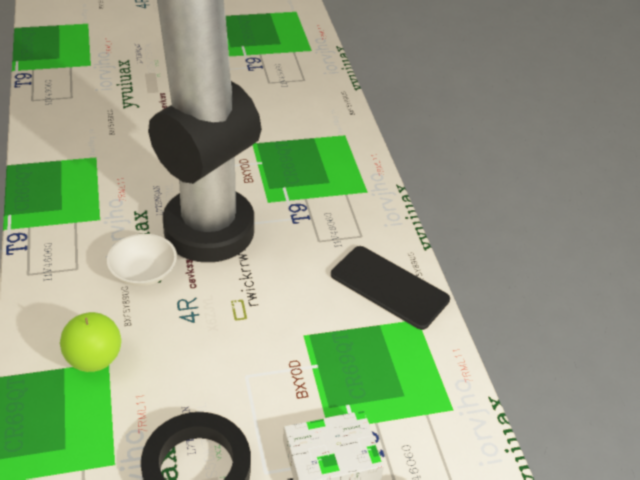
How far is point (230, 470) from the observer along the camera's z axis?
861mm

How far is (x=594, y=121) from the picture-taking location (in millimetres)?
2547

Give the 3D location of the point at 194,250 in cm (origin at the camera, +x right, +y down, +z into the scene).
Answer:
(-16.2, 1.4, 107.9)

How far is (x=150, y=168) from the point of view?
1.225 m

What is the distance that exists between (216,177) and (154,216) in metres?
0.168

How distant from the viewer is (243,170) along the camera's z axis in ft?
4.054

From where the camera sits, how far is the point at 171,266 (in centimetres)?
105.5

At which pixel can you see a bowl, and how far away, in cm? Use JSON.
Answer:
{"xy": [141, 259], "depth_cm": 109.0}

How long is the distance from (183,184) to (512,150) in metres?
1.563

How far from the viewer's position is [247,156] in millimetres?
1259

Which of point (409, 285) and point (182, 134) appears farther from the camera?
point (409, 285)

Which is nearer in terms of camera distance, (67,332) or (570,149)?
(67,332)

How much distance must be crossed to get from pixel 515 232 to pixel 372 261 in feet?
3.780

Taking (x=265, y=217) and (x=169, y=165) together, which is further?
(x=265, y=217)

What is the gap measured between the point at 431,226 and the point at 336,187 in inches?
38.74

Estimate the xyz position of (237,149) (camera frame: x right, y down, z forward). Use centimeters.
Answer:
(-10.0, -10.9, 101.2)

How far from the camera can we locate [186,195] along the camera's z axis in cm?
105.8

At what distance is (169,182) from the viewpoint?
1.206 meters
